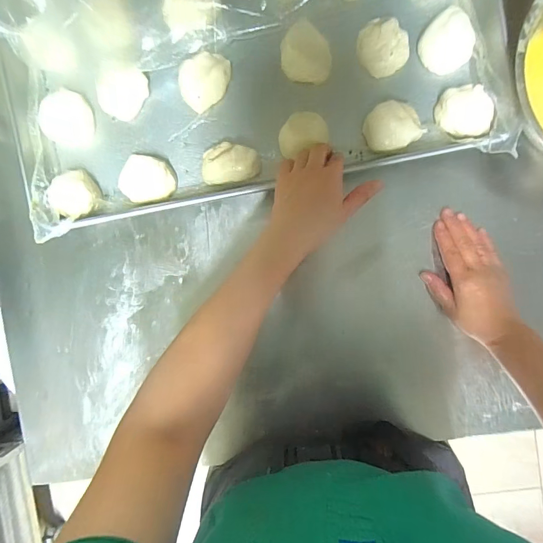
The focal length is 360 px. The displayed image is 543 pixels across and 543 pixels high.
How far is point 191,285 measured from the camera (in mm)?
495

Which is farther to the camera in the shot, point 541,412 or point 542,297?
point 542,297

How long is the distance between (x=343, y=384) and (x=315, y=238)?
0.710 feet

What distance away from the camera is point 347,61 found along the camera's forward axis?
0.459 m

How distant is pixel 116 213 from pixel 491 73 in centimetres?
49.4

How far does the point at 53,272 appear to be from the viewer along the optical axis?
51.1cm

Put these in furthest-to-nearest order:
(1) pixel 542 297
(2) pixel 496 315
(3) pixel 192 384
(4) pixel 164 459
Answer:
(1) pixel 542 297
(2) pixel 496 315
(3) pixel 192 384
(4) pixel 164 459

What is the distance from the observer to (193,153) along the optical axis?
482 mm

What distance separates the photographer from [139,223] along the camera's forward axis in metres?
0.492

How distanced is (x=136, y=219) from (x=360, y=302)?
12.64 inches

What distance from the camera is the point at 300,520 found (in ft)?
0.682

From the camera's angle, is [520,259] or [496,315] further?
[520,259]

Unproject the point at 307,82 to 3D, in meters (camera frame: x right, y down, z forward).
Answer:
(0.046, -0.243, 0.468)

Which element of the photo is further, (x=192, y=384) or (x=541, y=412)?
(x=541, y=412)

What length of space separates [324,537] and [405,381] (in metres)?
0.321

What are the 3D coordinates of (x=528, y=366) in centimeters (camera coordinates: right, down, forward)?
(27.7, 10.3, 39.2)

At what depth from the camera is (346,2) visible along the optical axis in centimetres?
43.5

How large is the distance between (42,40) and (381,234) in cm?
49.8

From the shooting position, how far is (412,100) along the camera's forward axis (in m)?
0.464

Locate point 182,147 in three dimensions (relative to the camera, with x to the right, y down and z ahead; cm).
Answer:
(-11.8, -16.5, 48.3)

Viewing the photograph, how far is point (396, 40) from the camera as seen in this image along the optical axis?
43.7cm

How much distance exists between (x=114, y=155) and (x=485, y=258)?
49.6 cm

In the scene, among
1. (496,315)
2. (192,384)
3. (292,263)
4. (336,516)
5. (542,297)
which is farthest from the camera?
(542,297)
